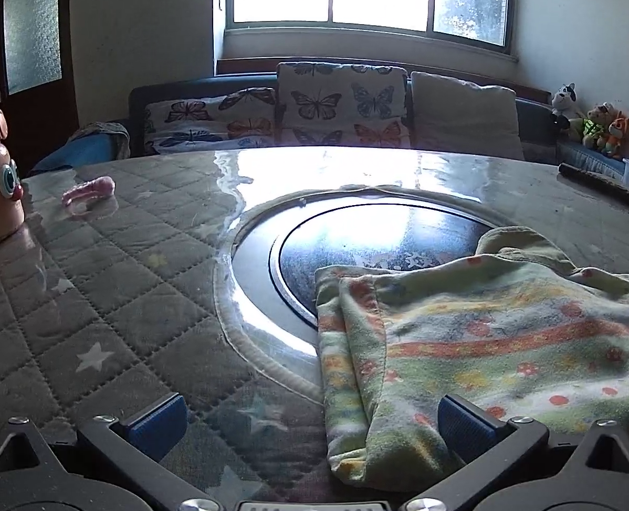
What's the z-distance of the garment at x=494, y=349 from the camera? ~18.6 centimeters.
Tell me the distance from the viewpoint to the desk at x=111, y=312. ~23.0 centimeters.
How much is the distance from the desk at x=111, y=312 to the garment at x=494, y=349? ~23.3 centimeters.
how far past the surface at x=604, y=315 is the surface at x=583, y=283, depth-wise ~5.6 centimeters.
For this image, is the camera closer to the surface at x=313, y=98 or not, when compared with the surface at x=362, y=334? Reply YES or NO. NO.
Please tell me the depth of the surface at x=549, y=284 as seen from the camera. ~22.6 centimeters.
